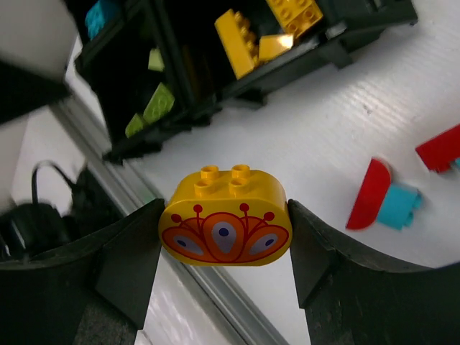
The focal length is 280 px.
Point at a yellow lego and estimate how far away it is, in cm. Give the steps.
Position in the image: (224, 218)
Edge pixels: (162, 215), (287, 215)
Size in pixels = 287 − 162 = 125 px
Physical size ≈ 5.6 cm
Distance from the camera = focal length × physical size ÷ size in pixels = 280 × 5.6 ÷ 125 = 12.5 cm
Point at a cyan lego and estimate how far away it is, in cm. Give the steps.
Position in the image: (403, 199)
Edge pixels: (392, 227), (409, 186)
Size in pixels = √((409 − 392)² + (227 − 186)²) = 44 px
Physical size ≈ 3.3 cm
Distance from the camera = focal length × physical size ÷ size in pixels = 280 × 3.3 ÷ 44 = 21.0 cm
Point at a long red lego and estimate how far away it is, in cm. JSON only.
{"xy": [440, 151], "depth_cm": 19.4}
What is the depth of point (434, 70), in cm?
21.6
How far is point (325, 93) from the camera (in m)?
0.261
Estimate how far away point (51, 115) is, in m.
0.513
